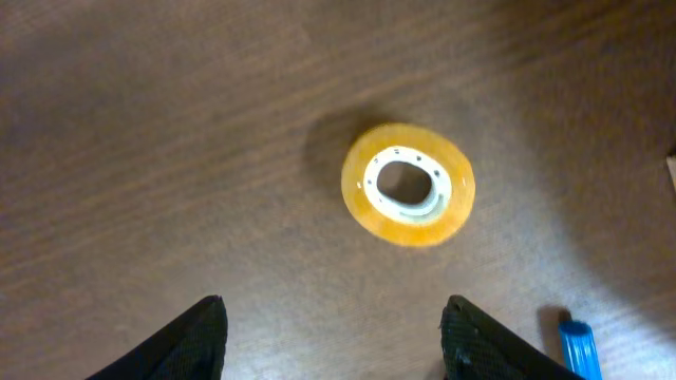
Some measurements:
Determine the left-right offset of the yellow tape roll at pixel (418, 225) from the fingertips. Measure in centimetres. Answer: My estimate is 3.6 centimetres to the right.
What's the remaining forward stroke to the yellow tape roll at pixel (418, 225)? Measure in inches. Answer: The yellow tape roll at pixel (418, 225) is 2.3 inches ahead.
